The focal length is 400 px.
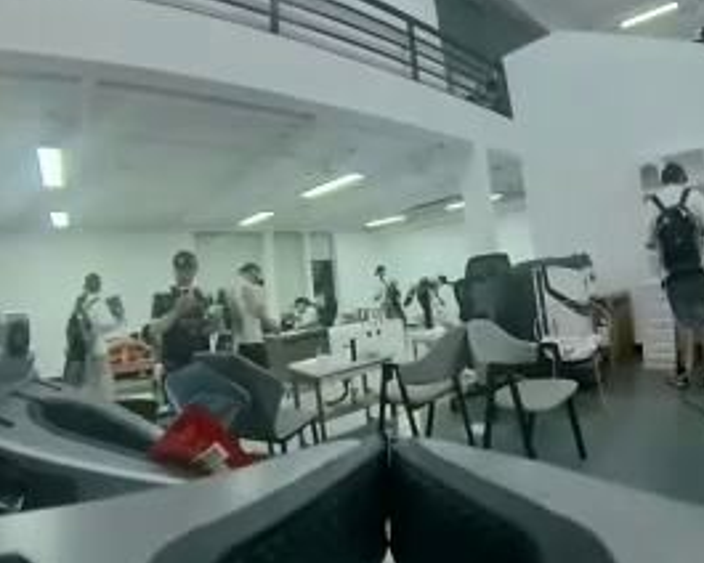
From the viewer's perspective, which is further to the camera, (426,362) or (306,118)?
(306,118)

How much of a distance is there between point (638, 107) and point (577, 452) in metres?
3.51

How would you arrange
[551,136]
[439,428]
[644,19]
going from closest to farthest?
[439,428], [551,136], [644,19]

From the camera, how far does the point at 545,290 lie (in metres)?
3.16

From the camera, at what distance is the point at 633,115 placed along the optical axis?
11.019 ft

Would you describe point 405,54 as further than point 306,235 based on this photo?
No

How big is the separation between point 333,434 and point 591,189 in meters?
3.62

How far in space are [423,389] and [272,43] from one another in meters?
2.57

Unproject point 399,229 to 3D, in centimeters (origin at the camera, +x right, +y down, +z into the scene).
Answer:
(82.3, -88.9, 677.7)

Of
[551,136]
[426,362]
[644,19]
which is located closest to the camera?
[426,362]

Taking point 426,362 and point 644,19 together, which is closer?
point 426,362

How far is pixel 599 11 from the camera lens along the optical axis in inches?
237.31

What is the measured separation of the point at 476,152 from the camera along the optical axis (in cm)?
406.0

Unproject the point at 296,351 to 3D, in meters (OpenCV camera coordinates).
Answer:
(-0.743, 0.941, 5.305)

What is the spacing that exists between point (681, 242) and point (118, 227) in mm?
7028

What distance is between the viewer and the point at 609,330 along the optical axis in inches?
131.77

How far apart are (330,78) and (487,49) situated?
4822 mm

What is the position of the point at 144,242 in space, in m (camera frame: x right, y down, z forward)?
(-3.325, -0.559, 6.039)

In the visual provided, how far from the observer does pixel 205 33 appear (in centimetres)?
229.7

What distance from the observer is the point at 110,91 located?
2684mm

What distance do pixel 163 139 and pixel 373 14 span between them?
2.48 m

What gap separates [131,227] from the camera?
19.420ft

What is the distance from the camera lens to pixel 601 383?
304.7 centimetres
